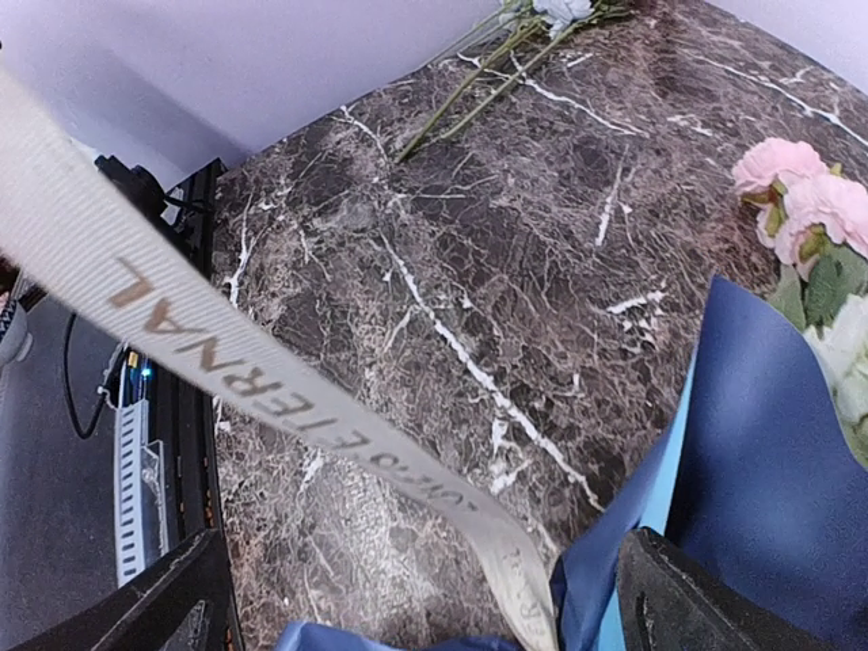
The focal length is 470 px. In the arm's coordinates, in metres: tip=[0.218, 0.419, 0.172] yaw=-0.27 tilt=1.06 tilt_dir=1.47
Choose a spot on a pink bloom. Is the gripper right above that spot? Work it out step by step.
Pink bloom: at (784, 162)
Where the gripper would land: (512, 581)
Offset right in the image ≈ 0.214 m
Offset up in the image ≈ 0.199 m
Image right, in the arm's axes = (cos(yaw), sin(yaw)) = (cos(-0.27), sin(-0.27)) = (0.964, -0.267)
Image up, in the arm's axes = (-sin(yaw), cos(yaw)) = (0.267, 0.964)
Move = offset right · image right + offset up · image up = 0.214 · (0.964, -0.267) + 0.199 · (0.267, 0.964) = (0.259, 0.135) m
New position = tip + move = (0.218, 0.419) + (0.259, 0.135) = (0.477, 0.554) m
Distance to move = √(0.259² + 0.135²) = 0.292 m
Lined up (within 0.02 m)? 0.292 ≥ 0.02, so no
